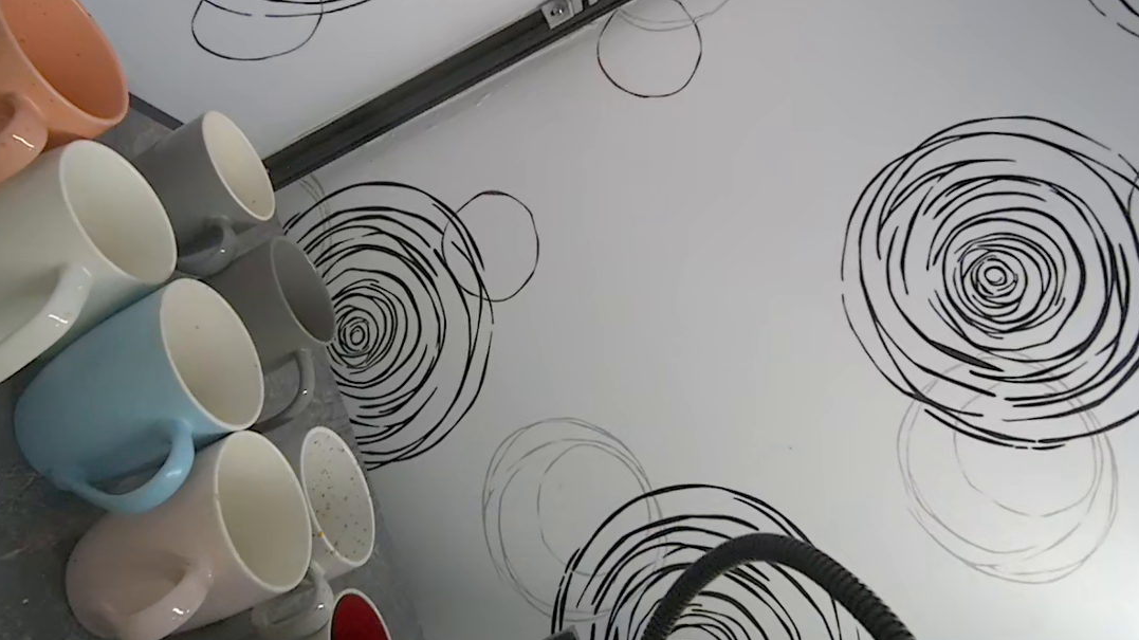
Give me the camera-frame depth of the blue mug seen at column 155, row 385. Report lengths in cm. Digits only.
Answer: 34.0
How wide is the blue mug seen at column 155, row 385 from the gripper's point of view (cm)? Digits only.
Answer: 7.8
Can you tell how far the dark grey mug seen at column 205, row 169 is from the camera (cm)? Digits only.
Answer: 47.4
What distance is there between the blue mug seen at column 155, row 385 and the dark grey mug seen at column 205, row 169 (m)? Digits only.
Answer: 0.183
